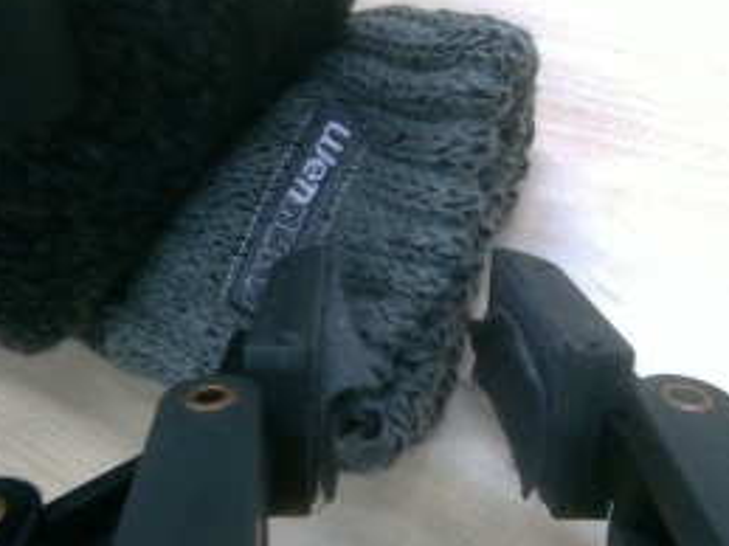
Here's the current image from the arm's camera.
Input: what depth is the spot at pixel x=54, y=9 at
[A] 62 mm
[B] 124 mm
Output: A
Input: What's the z-distance of the knitted glove seen at x=378, y=159 from the camera?
[A] 139 mm
[B] 93 mm
[C] 207 mm
[D] 310 mm
Output: B
Input: Is the gap between the camera and the spot at pixel x=657, y=111 smaller than 90 mm?
[A] Yes
[B] No
Output: B
Input: Can you see whether the spot at pixel x=724, y=60 or the spot at pixel x=83, y=91 is farther from the camera?
[A] the spot at pixel x=83, y=91
[B] the spot at pixel x=724, y=60
Output: B
Input: What depth would a depth sensor at the camera report for the spot at pixel x=432, y=105?
[A] 89 mm
[B] 48 mm
Output: A
